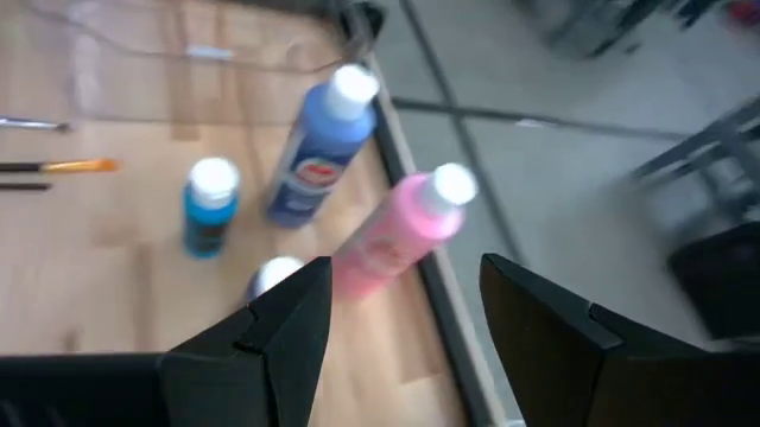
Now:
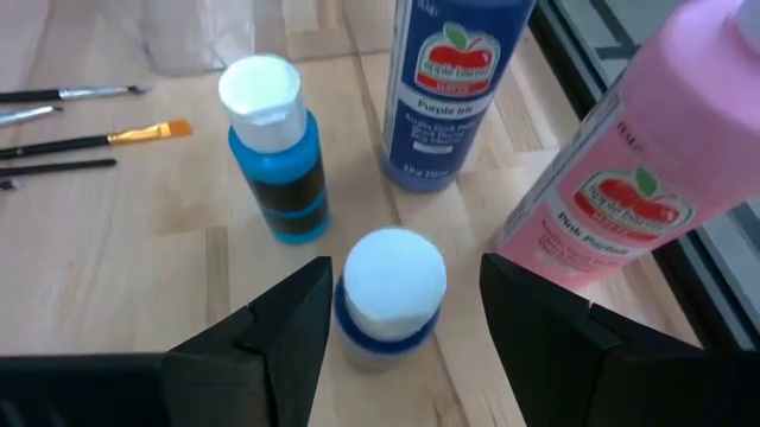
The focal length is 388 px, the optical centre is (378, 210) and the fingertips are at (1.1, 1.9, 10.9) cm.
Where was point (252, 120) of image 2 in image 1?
[210, 196]
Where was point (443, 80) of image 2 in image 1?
[310, 177]
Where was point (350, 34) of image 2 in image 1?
[245, 109]
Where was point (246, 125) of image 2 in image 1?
[205, 198]
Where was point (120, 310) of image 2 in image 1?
[62, 305]
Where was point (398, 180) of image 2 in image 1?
[274, 219]
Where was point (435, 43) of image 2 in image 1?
[309, 162]
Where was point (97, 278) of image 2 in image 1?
[40, 279]
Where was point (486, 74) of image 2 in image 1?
[333, 177]
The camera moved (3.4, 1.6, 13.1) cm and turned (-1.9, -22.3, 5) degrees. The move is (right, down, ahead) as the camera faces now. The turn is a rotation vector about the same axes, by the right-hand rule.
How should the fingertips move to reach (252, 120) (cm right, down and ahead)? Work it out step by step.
Same point in image 1: (210, 196)
Lens distortion: small
Without the rotation = (210, 196) rotated by (1.9, 22.3, -5) degrees = (369, 192)
Shift in x = 369 - 252 = 117 px
Pixels from centre = 369 - 378 = -9 px
Depth = (focal length · move right - pixels from centre · move ahead) / shift = (388 · 3.4 - (-9) · 13.1) / 117 = (1319.2 - (-117.9)) / 117 = 1437.1 / 117 = 12.3 cm
Right of the camera = (x - centre x) · depth / focal length = (252 - 378) · 12.3 / 388 = -4.0 cm
Down from the camera = (y - centre y) · depth / focal length = (120 - 210) · 12.3 / 388 = -2.9 cm
From the fingertips = (right, down, depth) - fingertips = (-4.0, -2.9, 12.3) - (1.1, 1.9, 10.9) = (-5.1, -4.8, 1.4) cm
Between the fingers? no
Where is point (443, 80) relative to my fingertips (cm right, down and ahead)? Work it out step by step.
Same point in image 1: (310, 177)
Lens distortion: small
Without the rotation = (310, 177) rotated by (1.9, 22.3, -5) degrees = (460, 163)
Shift in y = 163 - 80 = 83 px
Pixels from centre = 163 - 210 = -47 px
Depth = (focal length · move down - pixels from centre · move ahead) / shift = (388 · 1.6 - (-47) · 13.1) / 83 = (620.8 - (-615.7)) / 83 = 1236.5 / 83 = 14.9 cm
Right of the camera = (x - centre x) · depth / focal length = (443 - 378) · 14.9 / 388 = 2.5 cm
Down from the camera = (y - centre y) · depth / focal length = (80 - 210) · 14.9 / 388 = -5.0 cm
From the fingertips = (right, down, depth) - fingertips = (2.5, -5.0, 14.9) - (1.1, 1.9, 10.9) = (1.4, -6.9, 4.0) cm
Between the fingers? no
